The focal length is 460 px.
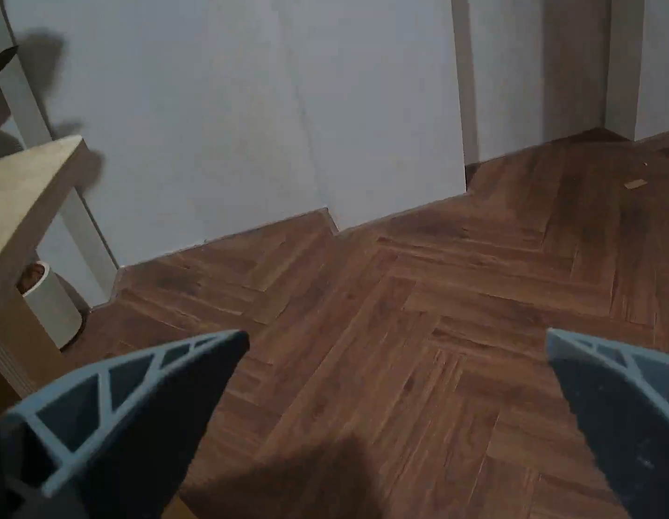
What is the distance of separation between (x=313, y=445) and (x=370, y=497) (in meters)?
0.166

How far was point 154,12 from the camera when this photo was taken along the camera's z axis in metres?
1.281

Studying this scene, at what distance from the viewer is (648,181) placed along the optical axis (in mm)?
1405

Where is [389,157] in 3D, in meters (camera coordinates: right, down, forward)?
(0.174, -0.337, 1.484)

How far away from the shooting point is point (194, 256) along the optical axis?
5.441ft

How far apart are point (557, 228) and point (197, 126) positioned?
1.200 meters

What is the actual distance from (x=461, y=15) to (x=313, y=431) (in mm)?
1387

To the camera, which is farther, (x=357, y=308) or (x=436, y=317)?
(x=357, y=308)

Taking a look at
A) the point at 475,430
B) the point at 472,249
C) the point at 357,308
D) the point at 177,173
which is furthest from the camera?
the point at 177,173

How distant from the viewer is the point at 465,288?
1.209 meters

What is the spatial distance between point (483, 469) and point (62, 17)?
1578 mm

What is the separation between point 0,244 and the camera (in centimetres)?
22.6

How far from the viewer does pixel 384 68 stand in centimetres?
132.3

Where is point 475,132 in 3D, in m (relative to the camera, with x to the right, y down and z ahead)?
(0.547, -0.495, 1.705)

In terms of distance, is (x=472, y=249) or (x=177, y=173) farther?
(x=177, y=173)

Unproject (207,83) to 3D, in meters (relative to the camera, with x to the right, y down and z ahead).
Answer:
(-0.412, -0.550, 1.424)

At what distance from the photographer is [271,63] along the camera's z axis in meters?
1.427

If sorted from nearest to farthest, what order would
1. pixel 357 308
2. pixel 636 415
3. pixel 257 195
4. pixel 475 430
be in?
pixel 636 415 → pixel 475 430 → pixel 357 308 → pixel 257 195

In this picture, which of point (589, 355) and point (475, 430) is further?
point (475, 430)

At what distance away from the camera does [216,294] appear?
1.445 metres

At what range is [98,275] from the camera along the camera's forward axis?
5.002ft

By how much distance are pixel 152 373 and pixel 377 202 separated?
149.9 cm

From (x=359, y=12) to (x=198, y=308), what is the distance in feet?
3.240
